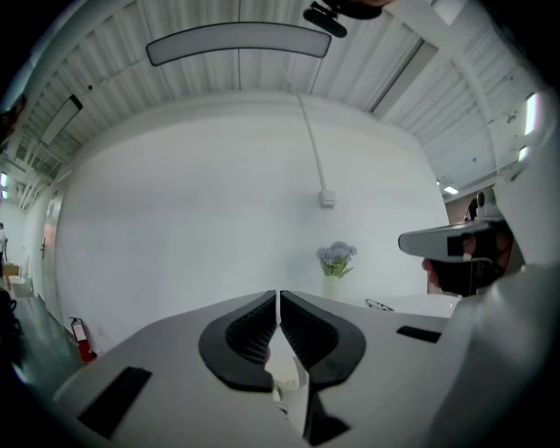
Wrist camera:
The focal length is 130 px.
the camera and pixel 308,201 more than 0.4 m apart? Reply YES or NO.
YES
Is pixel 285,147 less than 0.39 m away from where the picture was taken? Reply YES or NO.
NO
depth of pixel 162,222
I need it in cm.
57.8 cm
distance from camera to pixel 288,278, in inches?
24.4 in
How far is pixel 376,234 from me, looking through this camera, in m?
0.752 m
